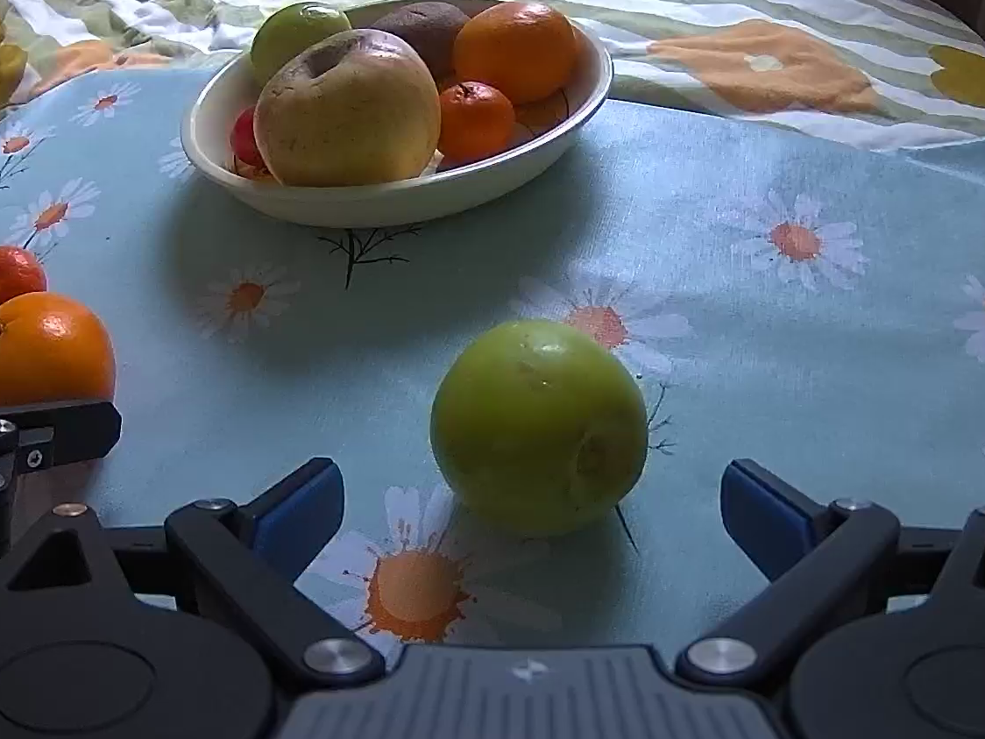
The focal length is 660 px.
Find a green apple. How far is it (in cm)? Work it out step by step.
Location: (536, 415)
Edges: (462, 353), (614, 504)
Apparent span = √((614 − 462)² + (504 − 353)²) = 214 px
True span ≈ 4.2 cm
Distance = focal length × true span / apparent span = 660 × 4.2 / 214 = 13.0 cm
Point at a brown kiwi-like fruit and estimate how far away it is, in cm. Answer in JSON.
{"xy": [429, 28], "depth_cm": 30.2}
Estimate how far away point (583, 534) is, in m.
0.164
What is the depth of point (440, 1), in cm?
32.2
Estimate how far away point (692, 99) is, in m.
0.642
